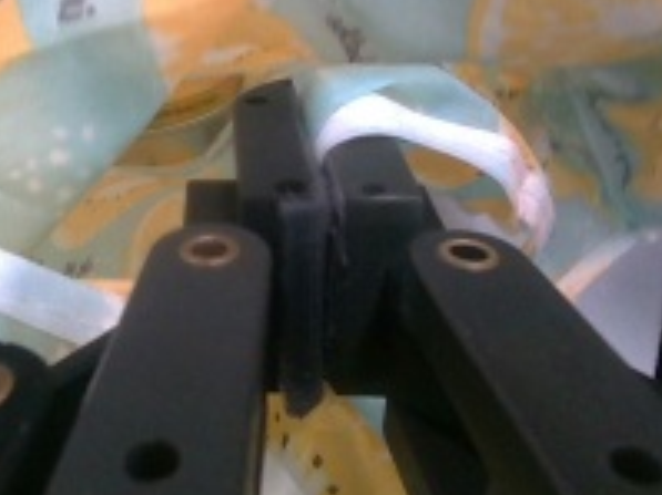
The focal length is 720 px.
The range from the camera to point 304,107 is 10.9 centimeters.
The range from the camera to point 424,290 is 7.5 centimeters.
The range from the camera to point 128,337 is 6.3 centimeters.
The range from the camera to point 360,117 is 10.6 centimeters.
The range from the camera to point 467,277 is 7.6 centimeters.
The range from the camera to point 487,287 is 7.5 centimeters.
